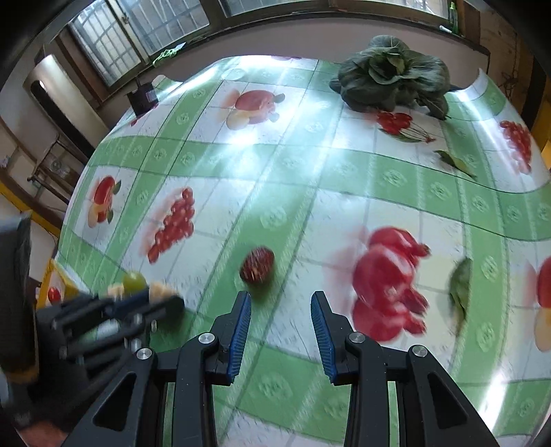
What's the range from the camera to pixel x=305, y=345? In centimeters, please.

Approximately 13.3 cm.

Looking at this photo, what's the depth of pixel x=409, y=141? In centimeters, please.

Roughly 18.7 cm from the viewpoint.

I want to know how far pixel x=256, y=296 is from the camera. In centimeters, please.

Its depth is about 15.6 cm.

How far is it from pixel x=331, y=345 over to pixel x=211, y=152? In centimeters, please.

25.7 cm or so.

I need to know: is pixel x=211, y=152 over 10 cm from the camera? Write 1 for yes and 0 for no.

1

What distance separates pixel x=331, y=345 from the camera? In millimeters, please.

Approximately 74 mm.

